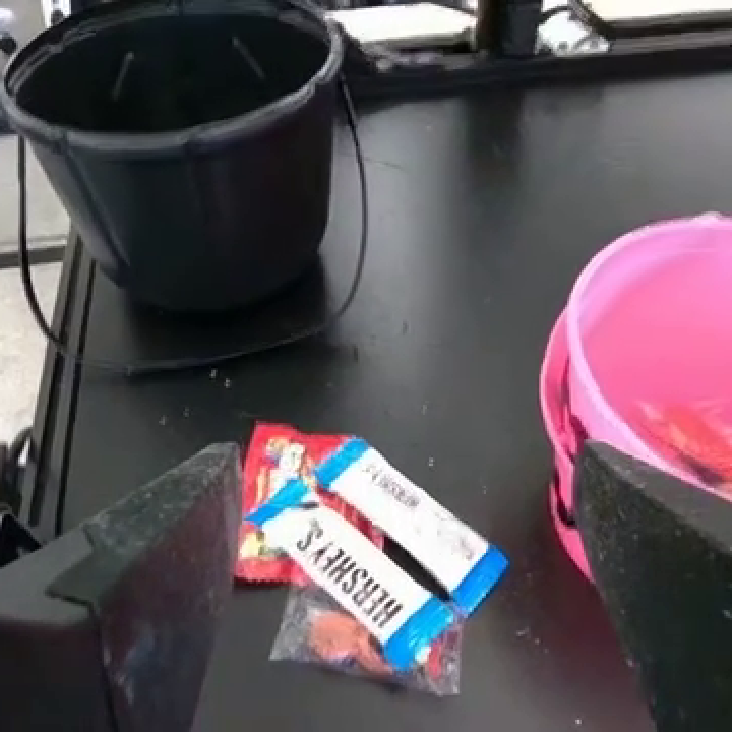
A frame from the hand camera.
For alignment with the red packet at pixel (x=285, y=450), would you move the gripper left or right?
Left.
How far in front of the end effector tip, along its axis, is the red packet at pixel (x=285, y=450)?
197 millimetres.
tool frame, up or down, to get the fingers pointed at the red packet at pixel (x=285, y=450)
Down.
